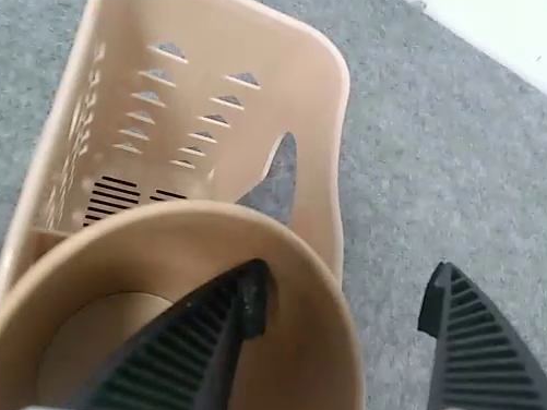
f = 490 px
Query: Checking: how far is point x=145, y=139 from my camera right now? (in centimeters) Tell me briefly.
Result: Looks like 23.0cm.
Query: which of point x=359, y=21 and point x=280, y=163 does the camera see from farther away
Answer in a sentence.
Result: That's point x=359, y=21.
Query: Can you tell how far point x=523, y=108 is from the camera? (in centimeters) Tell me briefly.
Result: Maybe 38.0cm.
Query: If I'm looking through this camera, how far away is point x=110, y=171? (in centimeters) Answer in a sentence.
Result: The depth is 24.1cm.
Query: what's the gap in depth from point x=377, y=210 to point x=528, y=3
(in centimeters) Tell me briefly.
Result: 10.5cm farther.
